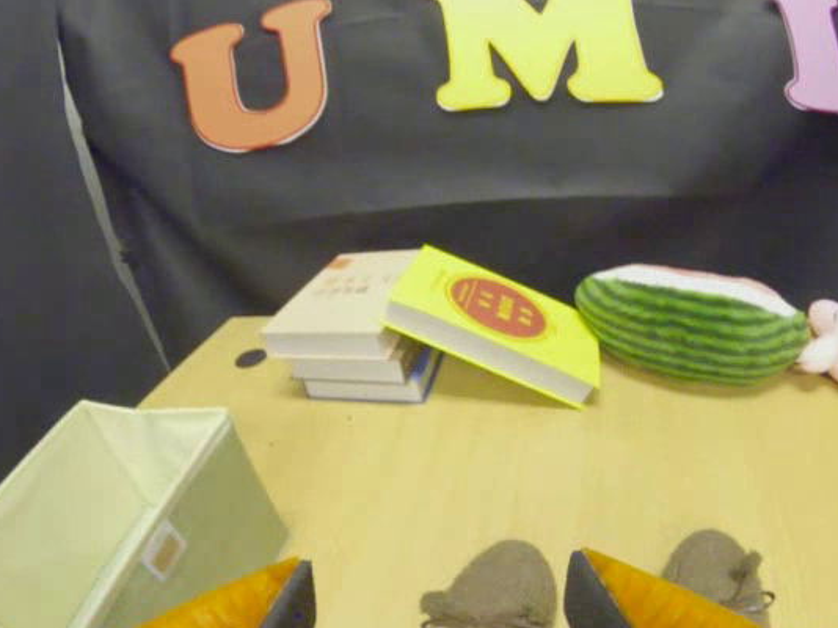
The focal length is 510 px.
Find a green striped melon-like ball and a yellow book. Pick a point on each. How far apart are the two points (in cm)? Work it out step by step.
Green striped melon-like ball: at (700, 325), depth: about 52.4 cm
Yellow book: at (512, 330), depth: about 57.5 cm
Offset in the image plane: about 21.1 cm
Depth offset = 57.5 - 52.4 = 5.1 cm
Total distance = sqrt(offset in the image plane^2 + depth offset^2) = sqrt(21.1^2 + 5.1^2) = 21.7 cm
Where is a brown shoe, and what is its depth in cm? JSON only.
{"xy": [490, 613], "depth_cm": 28.4}
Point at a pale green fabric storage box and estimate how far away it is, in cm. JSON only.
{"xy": [127, 518], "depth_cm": 47.1}
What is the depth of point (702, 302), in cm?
51.2
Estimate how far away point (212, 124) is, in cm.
77.2
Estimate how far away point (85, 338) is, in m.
0.92
